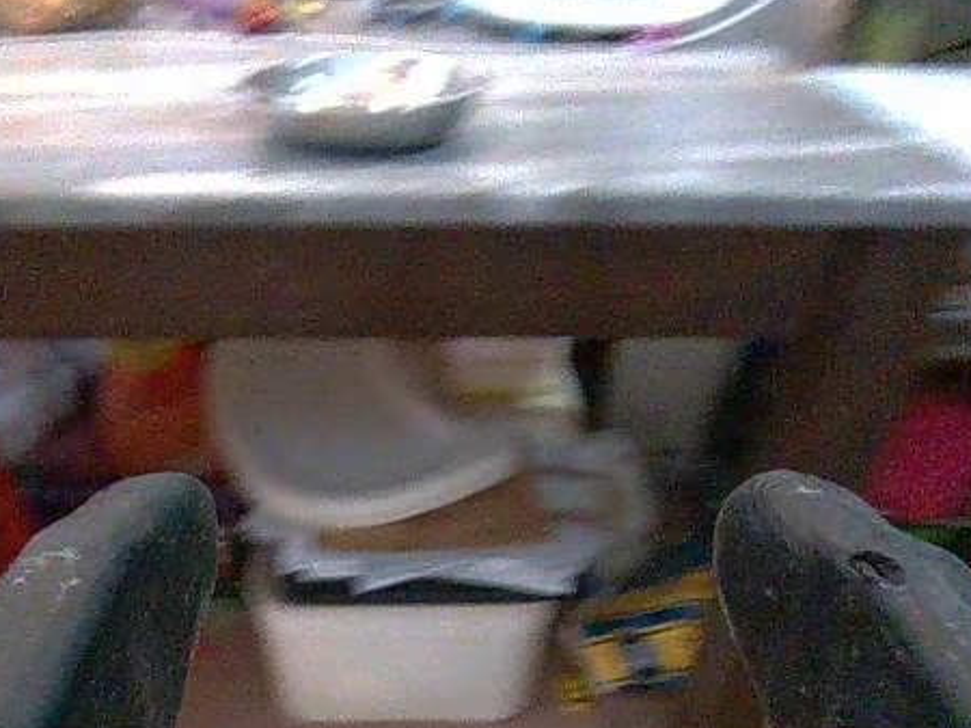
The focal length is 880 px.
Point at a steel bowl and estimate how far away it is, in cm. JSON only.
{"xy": [361, 96], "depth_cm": 46.9}
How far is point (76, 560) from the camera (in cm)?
7.4
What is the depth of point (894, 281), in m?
0.451
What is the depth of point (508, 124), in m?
0.493
